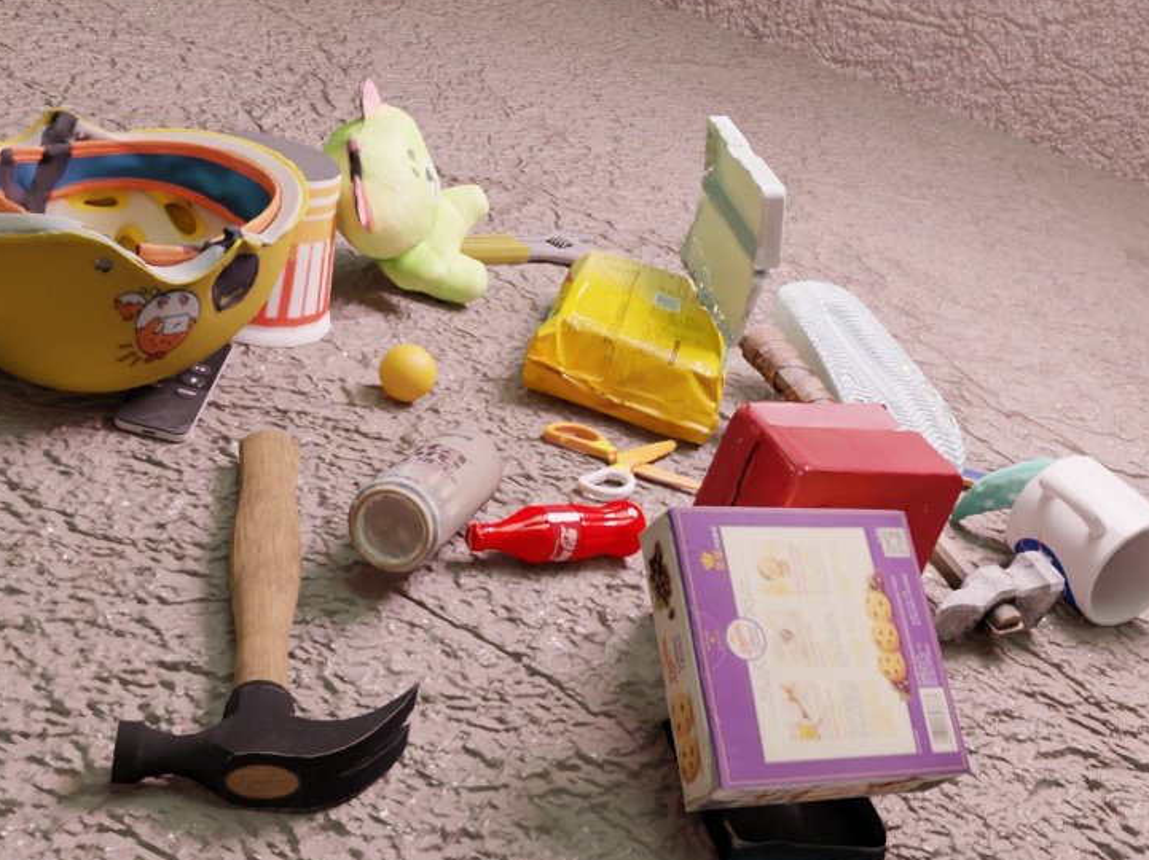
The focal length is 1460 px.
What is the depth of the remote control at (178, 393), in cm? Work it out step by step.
Edges: (112, 417), (225, 361)
Real span across the view ≈ 8.2 cm
Span in the image = √((225 - 112)² + (417 - 361)²) = 126 px
Depth = focal length · real span / span in the image = 1460 · 8.2 / 126 = 95.0 cm
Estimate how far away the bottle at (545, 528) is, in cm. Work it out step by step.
Edges: (465, 537), (646, 528)
Real span across the view ≈ 11.1 cm
Span in the image = √((646 - 465)² + (537 - 528)²) = 181 px
Depth = focal length · real span / span in the image = 1460 · 11.1 / 181 = 89.5 cm
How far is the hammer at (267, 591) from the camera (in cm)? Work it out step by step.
Edges: (264, 431), (264, 808)
Real span across the view ≈ 19.8 cm
Span in the image = 808 - 431 = 377 px
Depth = focal length · real span / span in the image = 1460 · 19.8 / 377 = 76.7 cm
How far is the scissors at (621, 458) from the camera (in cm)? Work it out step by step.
Edges: (541, 434), (699, 482)
Real span across the view ≈ 11.7 cm
Span in the image = √((699 - 541)² + (482 - 434)²) = 165 px
Depth = focal length · real span / span in the image = 1460 · 11.7 / 165 = 103.5 cm
